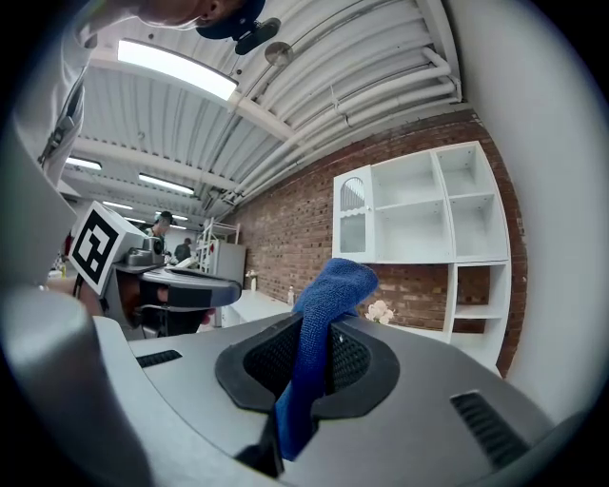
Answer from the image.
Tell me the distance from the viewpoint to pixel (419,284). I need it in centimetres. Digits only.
82.1

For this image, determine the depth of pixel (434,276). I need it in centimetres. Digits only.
76.2

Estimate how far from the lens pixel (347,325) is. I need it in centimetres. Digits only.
8.3

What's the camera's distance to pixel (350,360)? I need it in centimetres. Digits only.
6.6

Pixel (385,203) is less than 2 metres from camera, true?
yes

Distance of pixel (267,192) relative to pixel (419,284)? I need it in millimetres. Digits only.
2501

